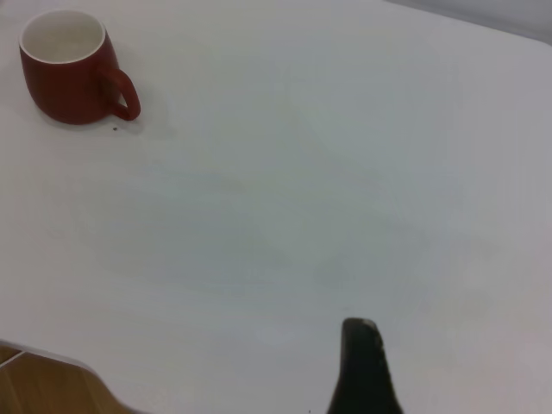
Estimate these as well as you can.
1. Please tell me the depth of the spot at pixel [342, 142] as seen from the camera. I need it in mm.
around 589 millimetres
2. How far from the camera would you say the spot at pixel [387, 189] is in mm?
around 562 millimetres
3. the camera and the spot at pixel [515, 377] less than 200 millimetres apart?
nope
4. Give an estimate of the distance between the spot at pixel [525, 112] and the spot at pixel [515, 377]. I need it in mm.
around 328 millimetres
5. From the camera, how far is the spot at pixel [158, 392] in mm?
around 437 millimetres
